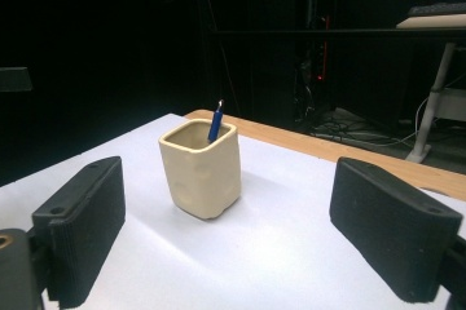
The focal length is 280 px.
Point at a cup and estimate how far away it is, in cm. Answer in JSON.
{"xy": [201, 163], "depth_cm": 32.0}
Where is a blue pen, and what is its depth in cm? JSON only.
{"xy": [214, 125], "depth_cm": 36.8}
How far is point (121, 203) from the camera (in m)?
0.097
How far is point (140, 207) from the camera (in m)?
0.415
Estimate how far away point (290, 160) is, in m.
0.469
